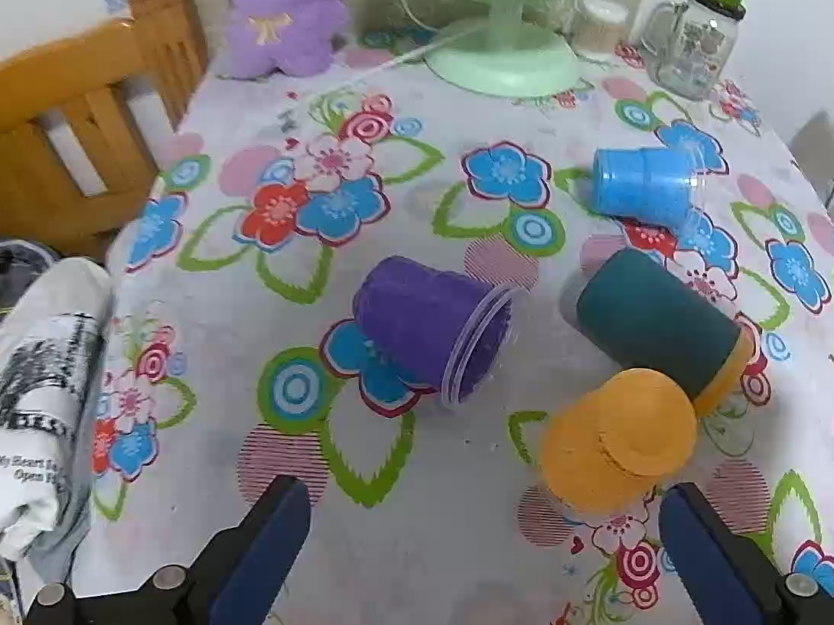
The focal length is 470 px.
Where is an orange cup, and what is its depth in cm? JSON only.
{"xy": [619, 439], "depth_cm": 19.9}
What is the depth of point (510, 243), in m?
0.342
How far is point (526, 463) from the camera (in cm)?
27.1
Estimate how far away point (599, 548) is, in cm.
25.3
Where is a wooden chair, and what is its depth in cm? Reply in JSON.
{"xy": [105, 130], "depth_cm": 44.5}
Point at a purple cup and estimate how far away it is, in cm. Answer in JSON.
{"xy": [433, 328], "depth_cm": 23.5}
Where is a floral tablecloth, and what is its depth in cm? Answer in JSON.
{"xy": [447, 552], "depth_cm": 24.4}
